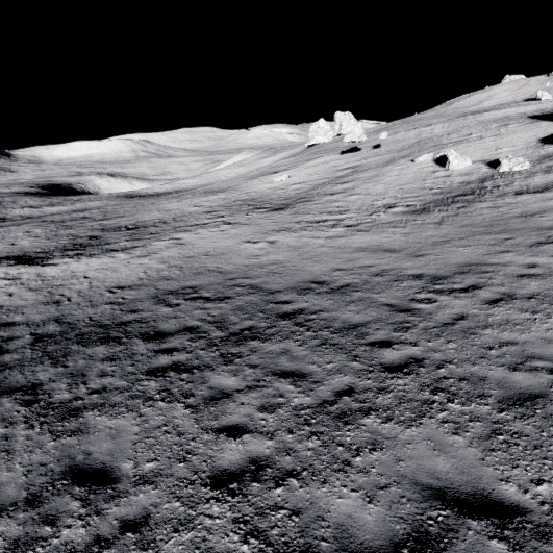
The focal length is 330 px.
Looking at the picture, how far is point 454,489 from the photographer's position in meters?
4.34

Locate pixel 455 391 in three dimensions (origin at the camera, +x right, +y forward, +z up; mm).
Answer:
(3373, 6106, -2166)

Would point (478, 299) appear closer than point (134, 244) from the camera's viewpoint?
Yes

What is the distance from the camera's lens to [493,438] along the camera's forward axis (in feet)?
16.4

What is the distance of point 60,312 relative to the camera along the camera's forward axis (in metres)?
13.6

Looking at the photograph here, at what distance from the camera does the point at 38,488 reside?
5.34 metres

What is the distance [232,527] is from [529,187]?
22.2 meters

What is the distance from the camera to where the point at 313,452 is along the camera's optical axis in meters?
5.29

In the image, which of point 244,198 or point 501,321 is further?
point 244,198

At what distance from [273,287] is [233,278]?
2.61 meters

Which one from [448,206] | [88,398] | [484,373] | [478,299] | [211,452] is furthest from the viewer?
[448,206]

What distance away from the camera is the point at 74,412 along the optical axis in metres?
7.19

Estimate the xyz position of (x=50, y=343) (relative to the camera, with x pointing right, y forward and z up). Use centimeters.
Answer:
(-743, 1093, -222)

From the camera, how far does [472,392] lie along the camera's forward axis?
19.7 ft

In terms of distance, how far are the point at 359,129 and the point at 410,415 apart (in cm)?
4035

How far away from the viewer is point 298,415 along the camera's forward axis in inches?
243

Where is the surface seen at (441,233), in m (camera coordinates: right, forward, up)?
(7.56, 15.36, 1.92)

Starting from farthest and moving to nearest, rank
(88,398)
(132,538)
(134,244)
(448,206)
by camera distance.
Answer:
(134,244) → (448,206) → (88,398) → (132,538)

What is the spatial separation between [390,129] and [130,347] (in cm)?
6324

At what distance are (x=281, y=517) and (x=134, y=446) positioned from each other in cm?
314

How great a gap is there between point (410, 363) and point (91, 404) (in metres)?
7.18

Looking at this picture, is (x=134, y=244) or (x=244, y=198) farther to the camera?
(x=244, y=198)

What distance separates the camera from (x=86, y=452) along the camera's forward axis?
5991 millimetres
